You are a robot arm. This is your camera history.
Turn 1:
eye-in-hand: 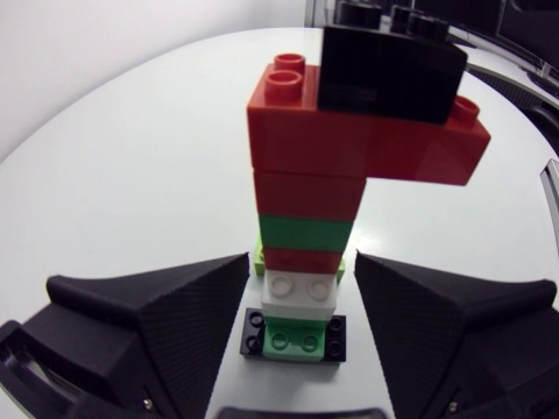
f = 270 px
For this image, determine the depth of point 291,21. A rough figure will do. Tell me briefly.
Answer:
About 39 in.
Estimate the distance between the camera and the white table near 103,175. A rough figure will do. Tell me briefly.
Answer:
The white table near 103,175 sits about 10 in away.
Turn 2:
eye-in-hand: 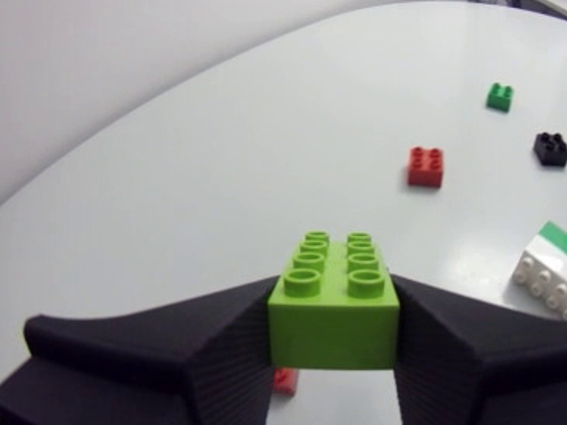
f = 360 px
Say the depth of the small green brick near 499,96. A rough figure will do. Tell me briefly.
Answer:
Its depth is about 14 in.
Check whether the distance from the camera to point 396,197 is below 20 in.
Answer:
Yes.
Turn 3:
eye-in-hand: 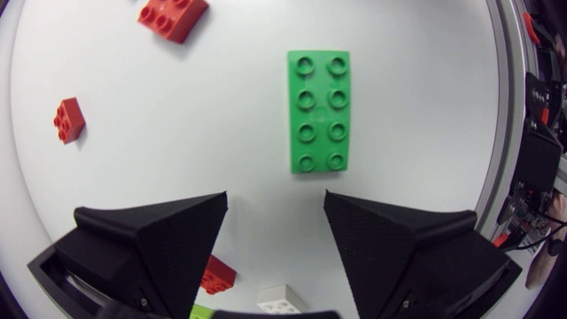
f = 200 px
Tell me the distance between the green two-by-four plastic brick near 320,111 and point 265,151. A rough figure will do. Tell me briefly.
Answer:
Looks like 2 in.
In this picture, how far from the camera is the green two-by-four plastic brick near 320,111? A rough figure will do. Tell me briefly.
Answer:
4 in.
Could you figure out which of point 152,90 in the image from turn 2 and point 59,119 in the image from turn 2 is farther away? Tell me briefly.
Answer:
Point 152,90 in the image from turn 2, by depth.
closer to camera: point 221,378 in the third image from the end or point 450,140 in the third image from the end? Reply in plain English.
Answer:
Going with point 450,140 in the third image from the end.
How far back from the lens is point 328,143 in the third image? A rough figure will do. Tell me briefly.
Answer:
Looks like 4 in.
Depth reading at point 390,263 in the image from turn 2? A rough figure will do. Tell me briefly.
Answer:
Its depth is about 10 in.
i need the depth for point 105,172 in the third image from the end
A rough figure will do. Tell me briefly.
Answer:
I'd estimate 11 in.
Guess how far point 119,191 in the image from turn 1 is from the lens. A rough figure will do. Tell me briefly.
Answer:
Close to 10 in.
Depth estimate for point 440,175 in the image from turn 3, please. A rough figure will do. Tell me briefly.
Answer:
That's 5 in.
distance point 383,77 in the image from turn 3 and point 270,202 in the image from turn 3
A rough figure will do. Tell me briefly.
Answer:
Roughly 4 in.
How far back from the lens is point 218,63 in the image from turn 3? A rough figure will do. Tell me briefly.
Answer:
That's 4 in.
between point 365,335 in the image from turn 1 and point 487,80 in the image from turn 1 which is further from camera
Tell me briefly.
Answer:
Point 487,80 in the image from turn 1 is further away.
